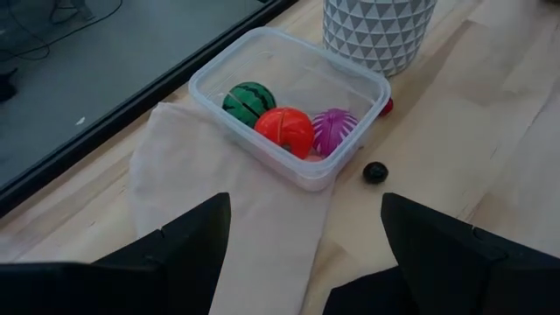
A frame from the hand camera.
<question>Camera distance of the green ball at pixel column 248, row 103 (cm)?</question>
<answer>29.8</answer>
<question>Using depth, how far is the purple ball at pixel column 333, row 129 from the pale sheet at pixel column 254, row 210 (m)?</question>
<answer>0.116</answer>
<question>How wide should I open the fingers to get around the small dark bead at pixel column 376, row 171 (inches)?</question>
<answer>1.0</answer>
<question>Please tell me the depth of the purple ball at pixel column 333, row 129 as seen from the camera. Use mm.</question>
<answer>285</answer>
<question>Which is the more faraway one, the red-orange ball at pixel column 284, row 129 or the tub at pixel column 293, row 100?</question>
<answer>tub</answer>
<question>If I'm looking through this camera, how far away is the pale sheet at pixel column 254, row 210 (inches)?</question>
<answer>11.6</answer>
